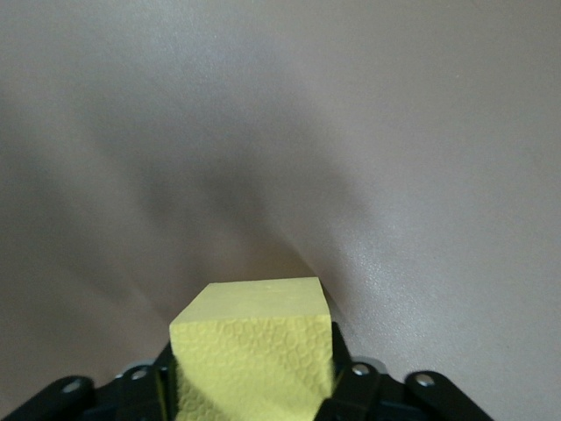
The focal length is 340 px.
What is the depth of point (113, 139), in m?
0.189
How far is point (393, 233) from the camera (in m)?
0.182
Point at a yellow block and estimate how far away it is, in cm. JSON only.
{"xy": [252, 341], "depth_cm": 12.2}
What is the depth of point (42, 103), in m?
0.191
